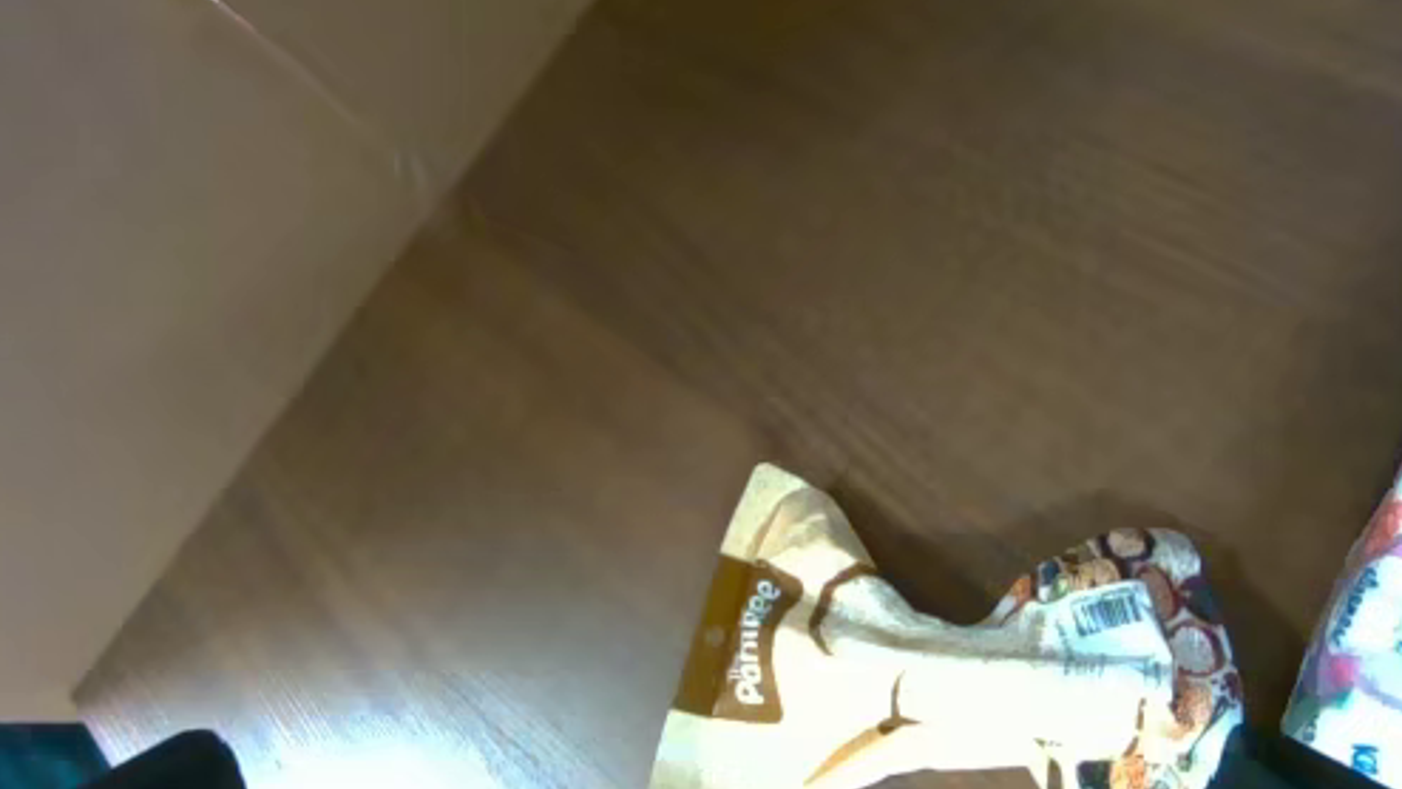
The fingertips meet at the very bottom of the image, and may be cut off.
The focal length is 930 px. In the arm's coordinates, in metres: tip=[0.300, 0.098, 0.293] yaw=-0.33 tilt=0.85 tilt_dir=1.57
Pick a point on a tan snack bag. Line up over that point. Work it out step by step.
Tan snack bag: at (844, 693)
Where the gripper would land: (1015, 777)
Gap right in the picture ≈ -0.059 m
Gap up in the picture ≈ 0.031 m
Picture right, in the arm's axes = (cos(yaw), sin(yaw)) = (cos(-0.33), sin(-0.33)) = (0.946, -0.324)
Picture up, in the arm's axes = (-sin(yaw), cos(yaw)) = (0.324, 0.946)
Move = gap right × picture right + gap up × picture up = -0.059 × (0.946, -0.324) + 0.031 × (0.324, 0.946) = (-0.046, 0.048) m
Goal = tip + move = (0.300, 0.098) + (-0.046, 0.048) = (0.254, 0.146) m
Distance to move = √((-0.046)² + 0.048²) = 0.066 m
Lined up before the move (within 0.02 m)? 0.066 ≥ 0.02, so no
